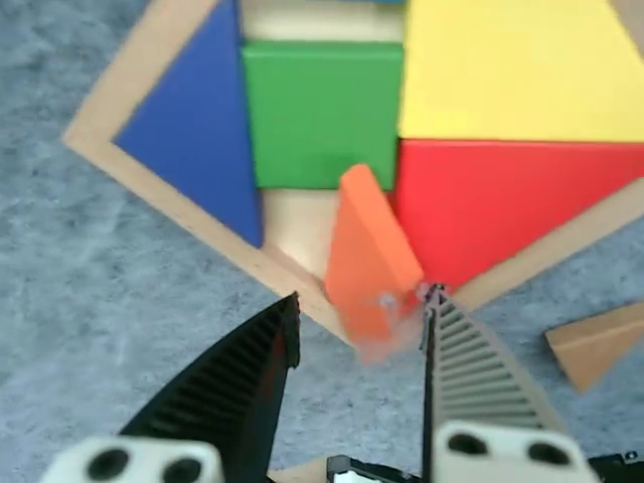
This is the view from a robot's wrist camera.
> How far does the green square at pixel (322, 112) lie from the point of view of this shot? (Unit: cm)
Estimated at 10.7 centimetres.
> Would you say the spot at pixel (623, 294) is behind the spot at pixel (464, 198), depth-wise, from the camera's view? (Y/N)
Y.
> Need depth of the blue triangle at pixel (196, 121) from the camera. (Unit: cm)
It's 11.0 centimetres away.
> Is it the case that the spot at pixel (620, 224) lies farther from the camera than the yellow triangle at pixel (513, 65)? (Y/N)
Y.
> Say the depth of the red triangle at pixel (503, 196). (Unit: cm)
11.9 centimetres or so.
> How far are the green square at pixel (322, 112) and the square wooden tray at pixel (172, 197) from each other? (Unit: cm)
Around 4.8 centimetres, point to point.
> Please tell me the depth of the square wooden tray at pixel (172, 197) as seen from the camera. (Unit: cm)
12.5 centimetres.
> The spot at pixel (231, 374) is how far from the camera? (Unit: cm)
Somewhere near 9.7 centimetres.
